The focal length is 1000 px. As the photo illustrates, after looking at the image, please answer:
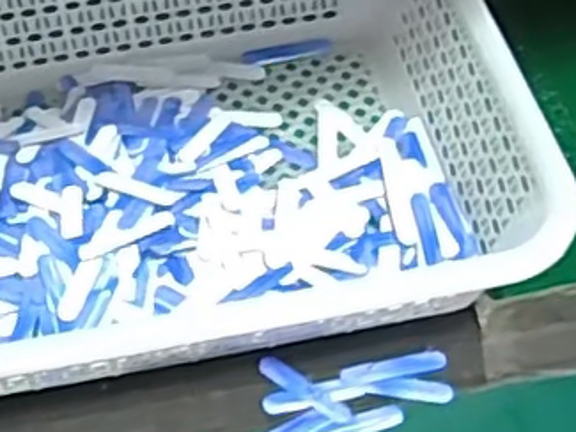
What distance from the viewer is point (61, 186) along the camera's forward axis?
53.0cm

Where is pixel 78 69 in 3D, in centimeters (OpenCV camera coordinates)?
(-12.7, -8.9, 60.2)

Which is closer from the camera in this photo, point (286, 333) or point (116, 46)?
point (286, 333)

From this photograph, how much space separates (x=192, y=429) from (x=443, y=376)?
123mm

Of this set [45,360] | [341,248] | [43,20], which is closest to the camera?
[45,360]

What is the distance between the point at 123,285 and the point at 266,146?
0.129m

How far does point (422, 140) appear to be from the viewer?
1.880 feet

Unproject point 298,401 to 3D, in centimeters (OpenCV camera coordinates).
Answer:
(0.5, 8.8, 47.7)

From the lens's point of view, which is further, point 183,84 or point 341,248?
point 183,84

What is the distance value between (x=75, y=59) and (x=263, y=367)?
235 millimetres

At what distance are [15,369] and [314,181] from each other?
0.628 ft

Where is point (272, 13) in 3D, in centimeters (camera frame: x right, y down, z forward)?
(-1.0, -12.4, 61.2)

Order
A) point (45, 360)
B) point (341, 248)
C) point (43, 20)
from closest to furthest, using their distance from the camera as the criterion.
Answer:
point (45, 360)
point (341, 248)
point (43, 20)

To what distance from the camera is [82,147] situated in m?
0.552

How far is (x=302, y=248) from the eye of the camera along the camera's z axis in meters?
0.514

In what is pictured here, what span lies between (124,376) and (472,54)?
0.240 m

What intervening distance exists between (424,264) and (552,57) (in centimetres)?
77.7

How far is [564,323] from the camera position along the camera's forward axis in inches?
20.03

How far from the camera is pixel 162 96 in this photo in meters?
0.591

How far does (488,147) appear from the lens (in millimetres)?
513

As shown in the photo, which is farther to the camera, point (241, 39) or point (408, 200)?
point (241, 39)

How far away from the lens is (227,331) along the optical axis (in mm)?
474

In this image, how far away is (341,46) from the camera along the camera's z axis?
620 mm
